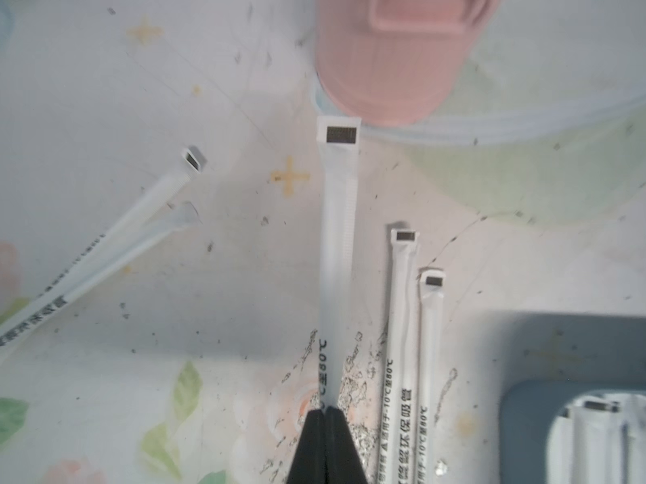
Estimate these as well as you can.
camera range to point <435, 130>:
7 in.
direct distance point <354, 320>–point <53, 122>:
9 in.
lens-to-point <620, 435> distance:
5 in.
